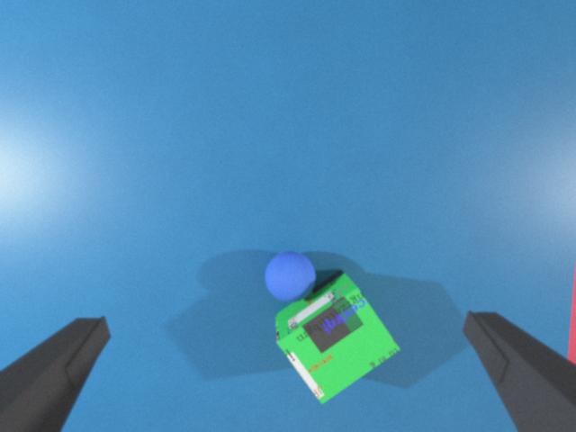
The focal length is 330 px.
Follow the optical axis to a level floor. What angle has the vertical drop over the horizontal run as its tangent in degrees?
84

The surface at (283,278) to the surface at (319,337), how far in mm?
53

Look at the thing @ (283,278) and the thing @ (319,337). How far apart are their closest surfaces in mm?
6

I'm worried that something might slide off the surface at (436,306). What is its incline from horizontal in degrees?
0

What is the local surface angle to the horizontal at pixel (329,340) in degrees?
0

